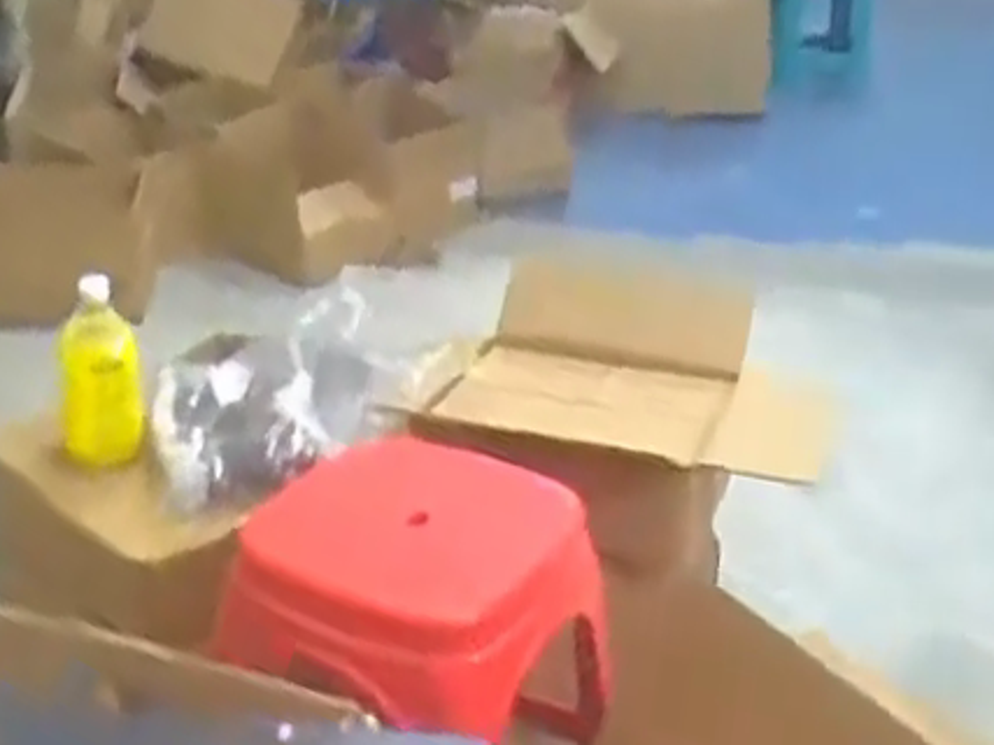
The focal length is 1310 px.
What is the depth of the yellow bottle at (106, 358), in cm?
136.3
